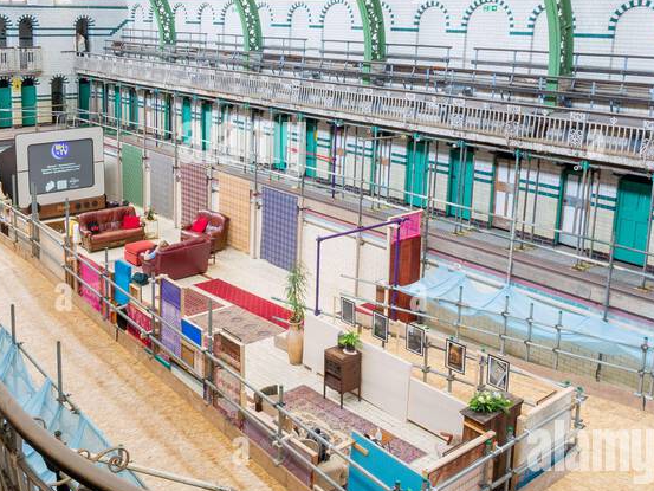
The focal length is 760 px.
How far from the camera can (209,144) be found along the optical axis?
28.6 m

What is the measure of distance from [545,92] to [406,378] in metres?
9.92

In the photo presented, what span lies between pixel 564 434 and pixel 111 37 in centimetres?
3499

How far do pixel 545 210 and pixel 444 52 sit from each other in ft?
22.5

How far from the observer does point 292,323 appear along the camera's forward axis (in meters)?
13.0

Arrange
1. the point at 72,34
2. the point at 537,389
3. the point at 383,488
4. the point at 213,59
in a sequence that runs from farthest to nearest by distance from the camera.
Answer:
the point at 72,34 > the point at 213,59 > the point at 537,389 > the point at 383,488

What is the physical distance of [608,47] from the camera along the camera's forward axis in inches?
744

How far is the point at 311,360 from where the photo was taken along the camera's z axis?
12741mm

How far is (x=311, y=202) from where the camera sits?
1906cm

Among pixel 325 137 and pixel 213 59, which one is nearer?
pixel 325 137

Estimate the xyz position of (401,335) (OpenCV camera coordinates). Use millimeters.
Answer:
(1284, 1593, 14111)

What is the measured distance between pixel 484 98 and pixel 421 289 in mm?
8383

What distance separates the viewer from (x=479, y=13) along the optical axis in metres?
22.1

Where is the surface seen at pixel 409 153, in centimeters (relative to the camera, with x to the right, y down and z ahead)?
(223, -261, 2149)

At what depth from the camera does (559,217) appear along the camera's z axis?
731 inches

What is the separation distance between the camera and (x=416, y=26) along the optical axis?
23.9m

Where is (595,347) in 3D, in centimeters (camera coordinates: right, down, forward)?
(414, 156, 1262)

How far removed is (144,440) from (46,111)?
104ft

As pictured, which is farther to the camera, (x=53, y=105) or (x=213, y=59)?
(x=53, y=105)

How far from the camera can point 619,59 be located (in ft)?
61.2

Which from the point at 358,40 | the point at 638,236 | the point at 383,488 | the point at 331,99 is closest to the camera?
the point at 383,488

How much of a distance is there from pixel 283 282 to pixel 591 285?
6640 mm

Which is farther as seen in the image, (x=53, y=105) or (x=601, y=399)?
(x=53, y=105)
